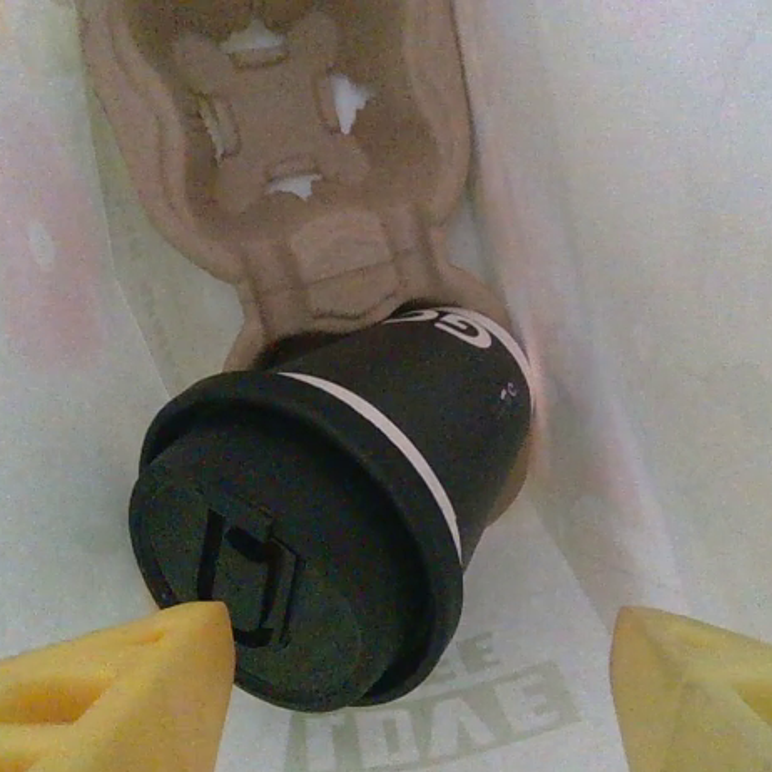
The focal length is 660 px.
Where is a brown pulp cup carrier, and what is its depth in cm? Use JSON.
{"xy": [213, 121], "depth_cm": 19.5}
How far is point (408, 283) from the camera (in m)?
0.215
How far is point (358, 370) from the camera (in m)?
0.157
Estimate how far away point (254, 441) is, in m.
0.136
